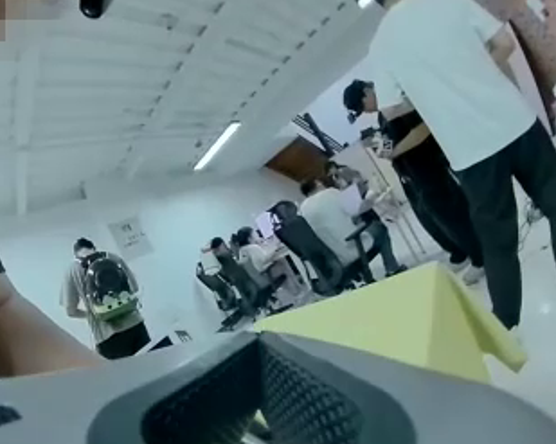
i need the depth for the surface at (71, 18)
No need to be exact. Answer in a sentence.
The distance from the camera to the surface at (71, 18) is 129 cm.
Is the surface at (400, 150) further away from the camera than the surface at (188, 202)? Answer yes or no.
No.
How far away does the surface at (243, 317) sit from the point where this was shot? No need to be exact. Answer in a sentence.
The picture puts the surface at (243, 317) at a depth of 398 cm.
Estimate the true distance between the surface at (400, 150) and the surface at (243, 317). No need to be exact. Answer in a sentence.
As the crow flies, the surface at (400, 150) to the surface at (243, 317) is 331 cm.
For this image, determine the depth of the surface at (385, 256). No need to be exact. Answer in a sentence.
The camera sees the surface at (385, 256) at a depth of 233 cm.
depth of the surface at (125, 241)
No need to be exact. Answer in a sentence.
In this image, the depth of the surface at (125, 241) is roughly 345 cm.
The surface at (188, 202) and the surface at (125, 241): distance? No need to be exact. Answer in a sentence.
The surface at (188, 202) and the surface at (125, 241) are 133 cm apart.
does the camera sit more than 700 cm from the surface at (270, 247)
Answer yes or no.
No.
